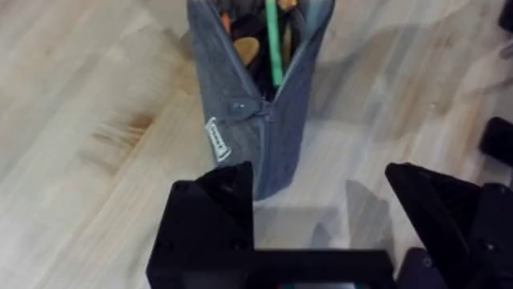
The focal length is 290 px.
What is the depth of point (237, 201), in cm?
16.0
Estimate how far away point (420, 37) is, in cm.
35.2
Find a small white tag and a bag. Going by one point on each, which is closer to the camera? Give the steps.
Small white tag: at (221, 149), depth ≈ 25.8 cm
Bag: at (253, 124), depth ≈ 22.0 cm
Comparison: 22.0 < 25.8
Closer: bag
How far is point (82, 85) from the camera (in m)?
0.316
